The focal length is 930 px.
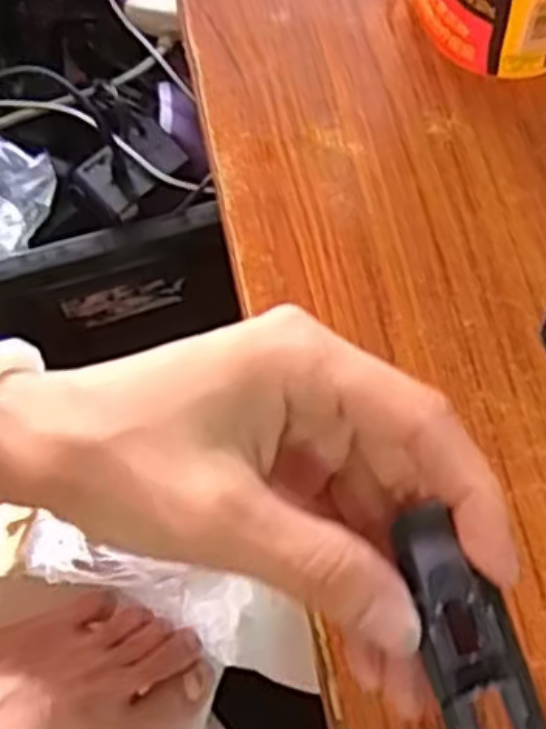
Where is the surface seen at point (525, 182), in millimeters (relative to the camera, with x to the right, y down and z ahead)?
(94, -67, 336)

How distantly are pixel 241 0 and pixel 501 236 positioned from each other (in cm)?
13.9

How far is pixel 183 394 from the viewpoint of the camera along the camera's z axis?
0.757ft

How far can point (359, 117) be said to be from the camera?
0.342 meters

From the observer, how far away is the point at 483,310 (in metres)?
0.324

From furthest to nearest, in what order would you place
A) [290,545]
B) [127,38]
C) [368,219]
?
[127,38] > [368,219] > [290,545]

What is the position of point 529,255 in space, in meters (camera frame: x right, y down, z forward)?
(0.092, -0.039, 0.328)

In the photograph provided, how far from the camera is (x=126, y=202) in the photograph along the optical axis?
25.11 inches

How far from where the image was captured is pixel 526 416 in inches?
12.40

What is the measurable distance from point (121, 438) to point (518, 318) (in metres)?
0.155

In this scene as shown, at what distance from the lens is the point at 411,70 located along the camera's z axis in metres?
0.347

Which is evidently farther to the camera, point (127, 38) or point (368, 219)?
point (127, 38)

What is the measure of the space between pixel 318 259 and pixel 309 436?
0.305 ft

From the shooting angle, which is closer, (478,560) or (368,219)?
(478,560)

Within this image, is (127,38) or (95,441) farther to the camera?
(127,38)

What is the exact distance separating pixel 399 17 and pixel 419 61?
0.84 inches

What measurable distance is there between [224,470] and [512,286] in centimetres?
14.7

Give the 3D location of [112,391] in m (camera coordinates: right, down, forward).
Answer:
(-0.039, 0.005, 0.239)

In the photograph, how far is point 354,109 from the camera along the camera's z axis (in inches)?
13.51

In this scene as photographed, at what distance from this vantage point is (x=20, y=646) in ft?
1.611

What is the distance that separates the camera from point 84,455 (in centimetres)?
23.2

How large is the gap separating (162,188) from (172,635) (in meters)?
0.287

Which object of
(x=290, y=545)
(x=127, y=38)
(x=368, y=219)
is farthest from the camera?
(x=127, y=38)
